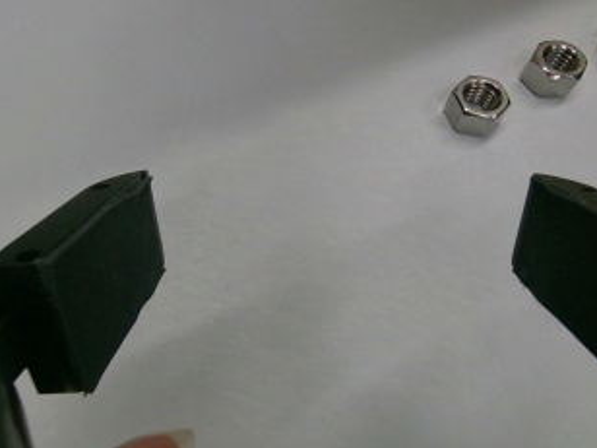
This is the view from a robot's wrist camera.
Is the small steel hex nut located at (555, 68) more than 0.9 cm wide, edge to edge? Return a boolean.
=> True
